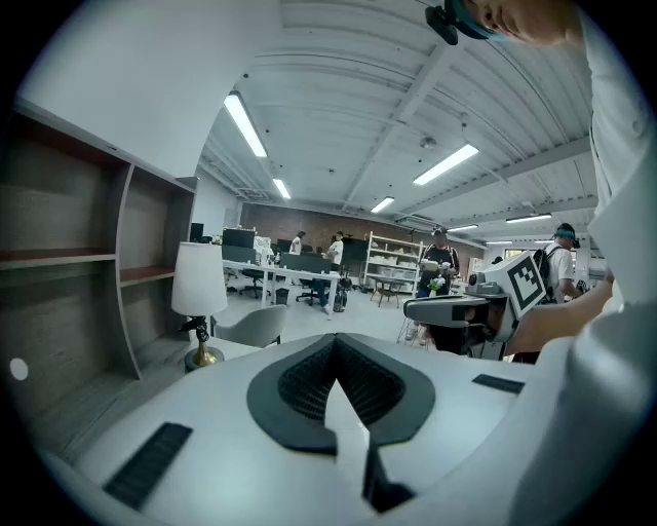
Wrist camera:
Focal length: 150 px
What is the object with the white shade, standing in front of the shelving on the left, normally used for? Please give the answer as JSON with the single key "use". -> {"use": "providing light"}
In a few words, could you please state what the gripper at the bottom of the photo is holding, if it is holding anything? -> Nothing that can be clearly seen.
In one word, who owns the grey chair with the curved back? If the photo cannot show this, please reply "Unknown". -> Unknown
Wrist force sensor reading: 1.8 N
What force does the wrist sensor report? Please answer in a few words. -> 1.8 N
What's the spatial distance between pixel column 219, row 174 and the table lamp @ column 200, row 285 (meters)? Round it. -> 4.3 m.
